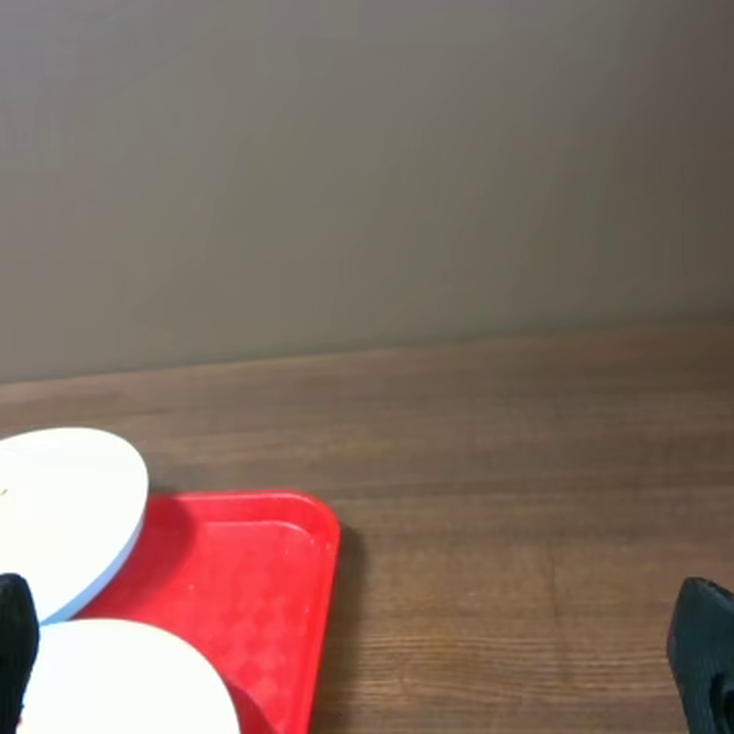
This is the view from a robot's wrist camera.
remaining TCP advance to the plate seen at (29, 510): 0.28 meters
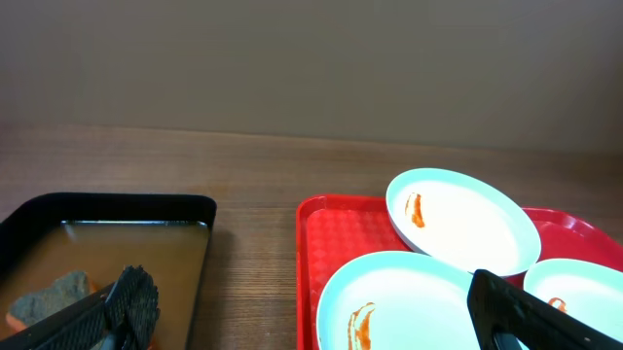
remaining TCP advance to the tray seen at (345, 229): 0.24 meters
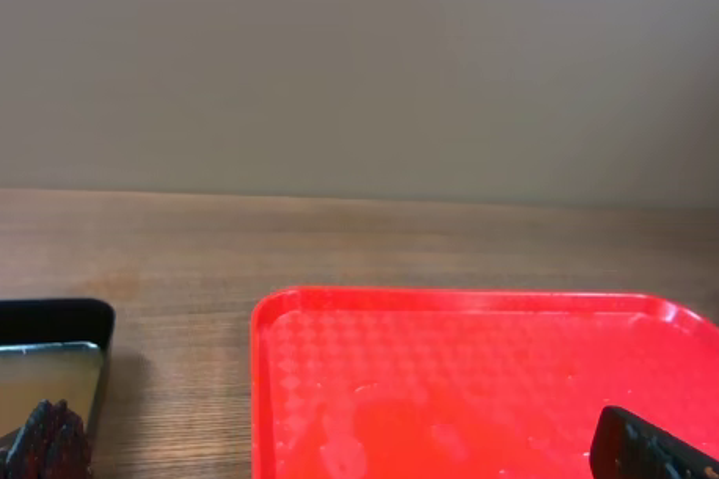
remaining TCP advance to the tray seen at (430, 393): 0.20 meters
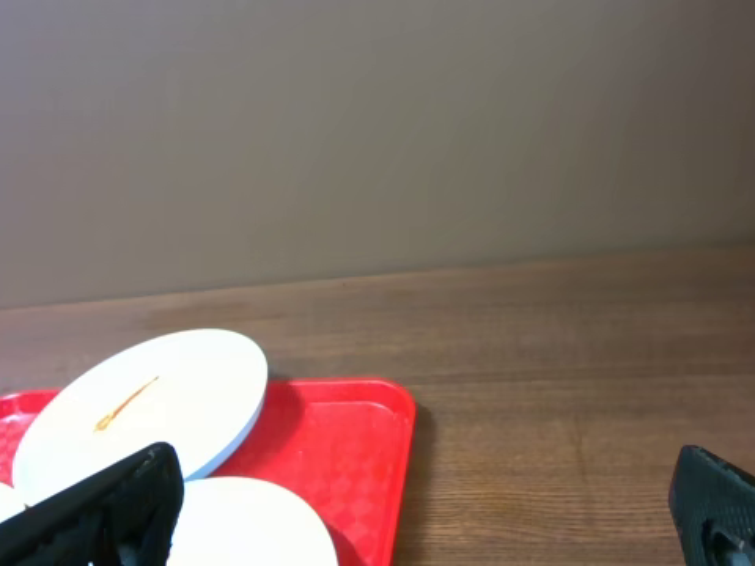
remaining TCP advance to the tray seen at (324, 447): 0.21 meters
